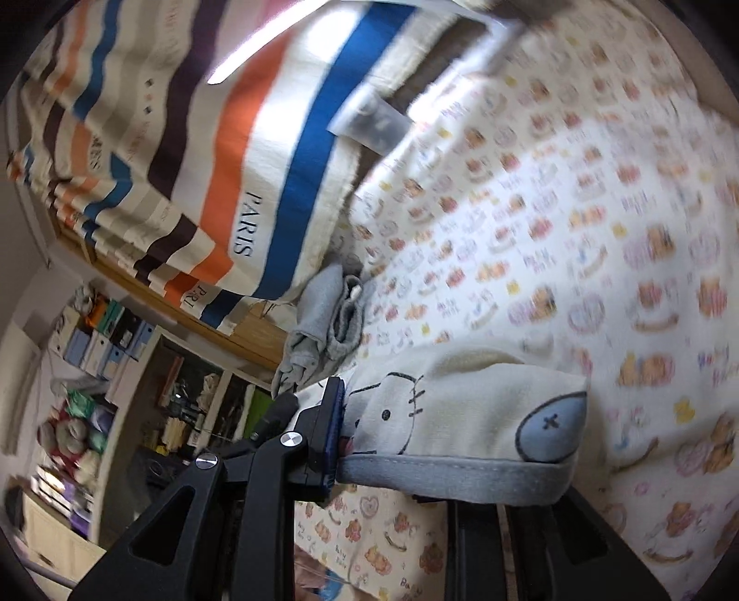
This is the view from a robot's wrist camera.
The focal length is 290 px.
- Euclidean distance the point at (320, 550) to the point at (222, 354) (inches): 54.3
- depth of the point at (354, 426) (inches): 3.8
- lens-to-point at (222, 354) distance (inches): 56.9
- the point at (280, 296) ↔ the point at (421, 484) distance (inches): 23.0
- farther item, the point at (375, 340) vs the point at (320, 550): point at (375, 340)
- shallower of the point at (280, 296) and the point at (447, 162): point at (447, 162)
